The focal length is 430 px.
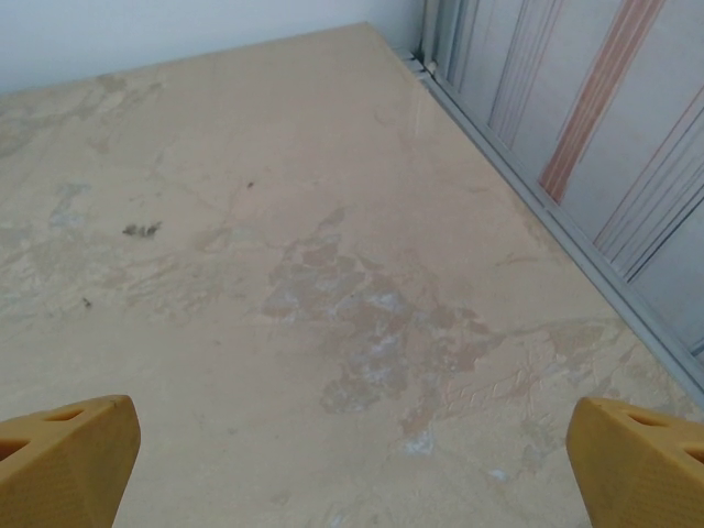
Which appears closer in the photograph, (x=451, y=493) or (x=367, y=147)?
(x=451, y=493)

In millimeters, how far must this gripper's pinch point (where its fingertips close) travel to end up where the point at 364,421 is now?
187

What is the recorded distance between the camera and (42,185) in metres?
0.40

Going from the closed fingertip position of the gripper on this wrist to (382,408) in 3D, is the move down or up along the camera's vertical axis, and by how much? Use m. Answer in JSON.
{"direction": "down", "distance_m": 0.059}

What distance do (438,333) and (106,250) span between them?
0.893 ft

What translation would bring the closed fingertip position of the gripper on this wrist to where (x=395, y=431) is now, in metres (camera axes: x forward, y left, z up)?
(0.171, -0.028, -0.071)

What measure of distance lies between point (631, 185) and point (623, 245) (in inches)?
2.16

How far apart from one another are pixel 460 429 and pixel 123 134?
0.42 m

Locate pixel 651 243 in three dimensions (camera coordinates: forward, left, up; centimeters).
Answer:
(34.8, -24.5, 1.4)

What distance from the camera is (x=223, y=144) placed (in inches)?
16.89

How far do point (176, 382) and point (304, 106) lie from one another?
0.31 m

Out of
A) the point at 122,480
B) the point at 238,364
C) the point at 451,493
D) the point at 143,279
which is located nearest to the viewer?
the point at 122,480

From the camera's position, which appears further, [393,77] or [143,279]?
[393,77]

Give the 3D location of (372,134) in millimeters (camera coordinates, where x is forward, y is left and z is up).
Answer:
(435, -23, 127)

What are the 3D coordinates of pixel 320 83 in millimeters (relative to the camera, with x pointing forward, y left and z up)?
(492, 33, 203)

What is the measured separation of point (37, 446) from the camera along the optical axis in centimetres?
6.9

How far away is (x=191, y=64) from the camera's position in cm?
51.9

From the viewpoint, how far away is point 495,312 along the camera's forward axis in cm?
31.3

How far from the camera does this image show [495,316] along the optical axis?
31.1cm

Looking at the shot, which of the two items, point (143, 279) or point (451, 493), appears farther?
point (143, 279)

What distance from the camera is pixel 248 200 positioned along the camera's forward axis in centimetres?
38.3

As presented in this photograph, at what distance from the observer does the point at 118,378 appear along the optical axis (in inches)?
11.30

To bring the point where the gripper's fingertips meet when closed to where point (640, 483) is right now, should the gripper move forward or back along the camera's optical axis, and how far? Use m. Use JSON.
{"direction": "back", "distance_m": 0.023}

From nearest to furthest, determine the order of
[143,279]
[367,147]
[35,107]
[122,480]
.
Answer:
[122,480] < [143,279] < [367,147] < [35,107]

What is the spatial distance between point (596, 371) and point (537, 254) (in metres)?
0.10

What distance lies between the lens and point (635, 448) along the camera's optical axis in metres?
0.07

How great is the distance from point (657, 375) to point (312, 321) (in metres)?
0.23
